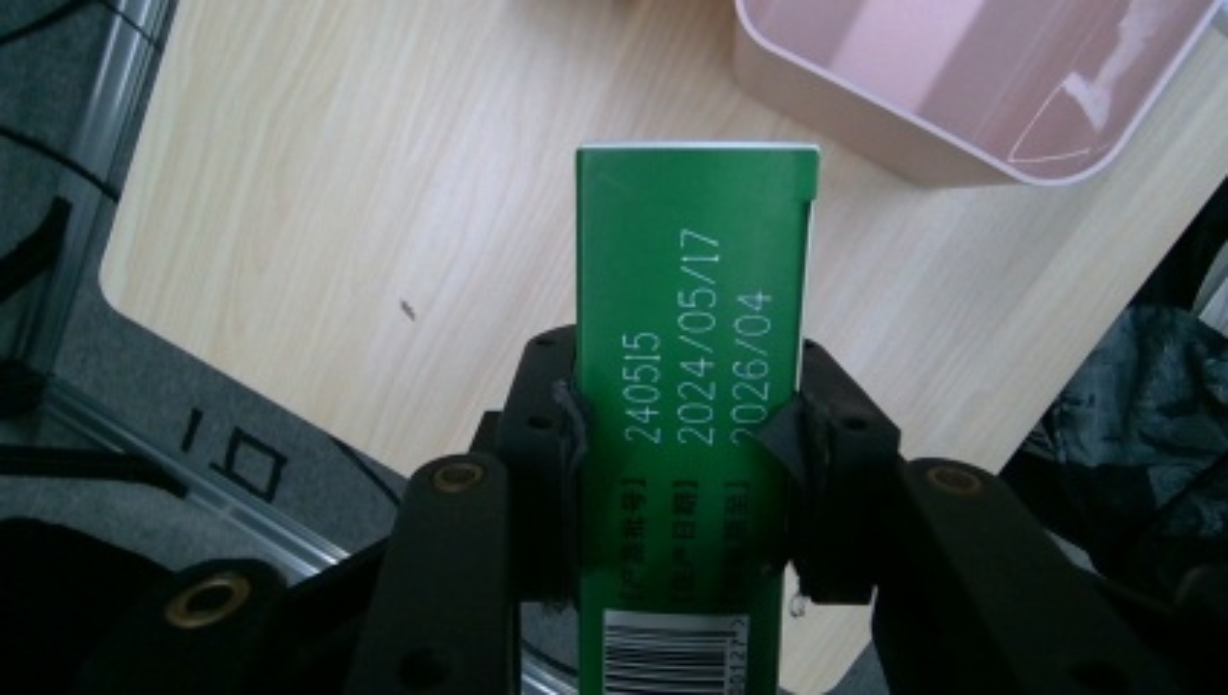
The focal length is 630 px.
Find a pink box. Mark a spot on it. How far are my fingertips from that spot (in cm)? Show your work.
Where the fingertips would meet: at (667, 389), depth ≈ 11.4 cm
Pink box: at (977, 94), depth ≈ 34.6 cm
Ahead = object depth - fingertip depth = 34.6 - 11.4 = 23.2 cm
Right of the fingertips ≈ 19.2 cm
Down from the fingertips ≈ -14.8 cm
Total distance = √(ahead² + right² + down²) = √(23.2² + 19.2² + (-14.8)²) = 33.6 cm
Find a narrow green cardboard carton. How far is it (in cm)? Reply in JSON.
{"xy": [693, 207], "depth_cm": 8.1}
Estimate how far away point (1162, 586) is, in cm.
40.6
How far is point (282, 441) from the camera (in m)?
1.209
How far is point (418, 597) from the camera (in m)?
0.056
